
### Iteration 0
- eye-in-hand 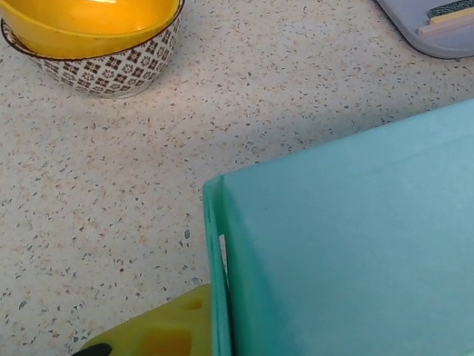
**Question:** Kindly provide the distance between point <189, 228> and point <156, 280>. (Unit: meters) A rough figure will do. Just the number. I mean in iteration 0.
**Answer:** 0.04

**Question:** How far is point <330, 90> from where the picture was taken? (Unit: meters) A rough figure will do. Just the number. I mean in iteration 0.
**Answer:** 0.27


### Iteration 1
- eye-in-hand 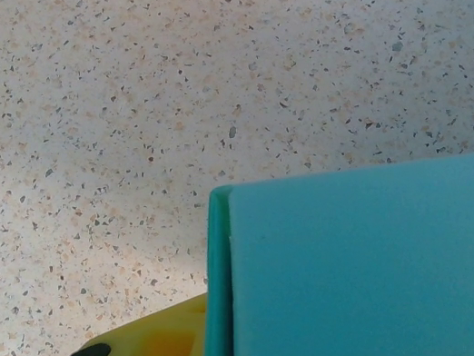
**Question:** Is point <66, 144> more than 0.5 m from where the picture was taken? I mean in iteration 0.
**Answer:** nope

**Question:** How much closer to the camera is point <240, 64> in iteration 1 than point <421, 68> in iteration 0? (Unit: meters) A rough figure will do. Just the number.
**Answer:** 0.11


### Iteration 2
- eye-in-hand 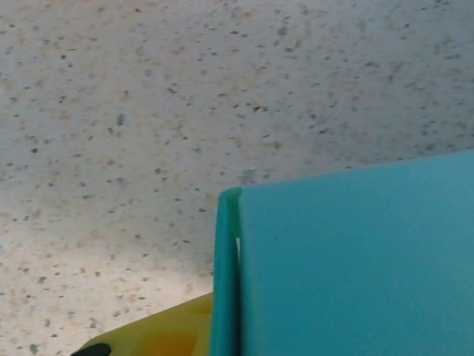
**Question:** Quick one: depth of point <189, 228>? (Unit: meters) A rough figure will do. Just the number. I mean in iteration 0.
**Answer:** 0.21


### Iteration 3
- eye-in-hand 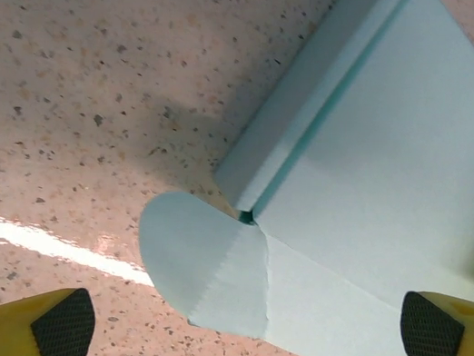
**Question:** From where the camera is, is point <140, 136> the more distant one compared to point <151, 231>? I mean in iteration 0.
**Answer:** yep


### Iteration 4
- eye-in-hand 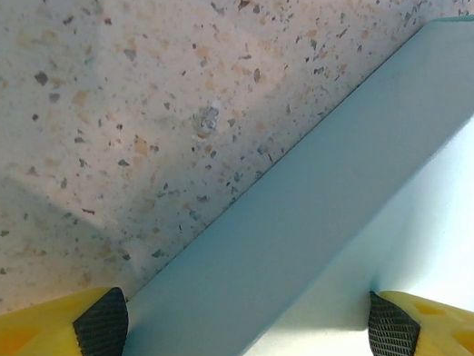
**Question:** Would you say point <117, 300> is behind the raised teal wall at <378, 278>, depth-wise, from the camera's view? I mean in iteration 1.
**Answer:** yep


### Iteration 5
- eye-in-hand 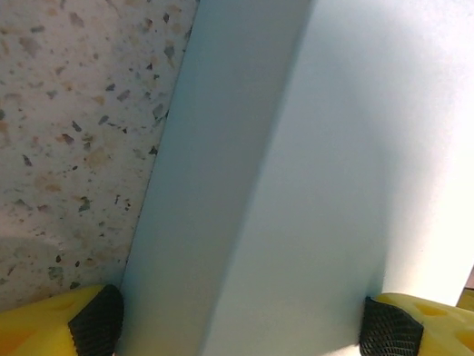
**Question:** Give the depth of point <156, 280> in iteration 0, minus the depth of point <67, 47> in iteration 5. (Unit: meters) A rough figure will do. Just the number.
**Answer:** 0.12

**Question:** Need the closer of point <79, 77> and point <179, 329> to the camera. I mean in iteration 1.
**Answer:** point <179, 329>

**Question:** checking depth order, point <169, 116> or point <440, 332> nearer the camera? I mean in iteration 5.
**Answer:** point <440, 332>

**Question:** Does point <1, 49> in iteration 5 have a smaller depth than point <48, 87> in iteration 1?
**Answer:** yep

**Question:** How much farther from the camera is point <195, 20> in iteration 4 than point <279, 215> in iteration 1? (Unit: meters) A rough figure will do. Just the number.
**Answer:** 0.03

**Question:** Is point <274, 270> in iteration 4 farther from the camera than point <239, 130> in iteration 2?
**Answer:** nope

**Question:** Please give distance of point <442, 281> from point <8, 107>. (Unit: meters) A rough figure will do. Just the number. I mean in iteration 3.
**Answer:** 0.20

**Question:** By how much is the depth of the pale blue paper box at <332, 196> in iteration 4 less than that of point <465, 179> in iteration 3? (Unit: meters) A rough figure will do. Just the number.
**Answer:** 0.06

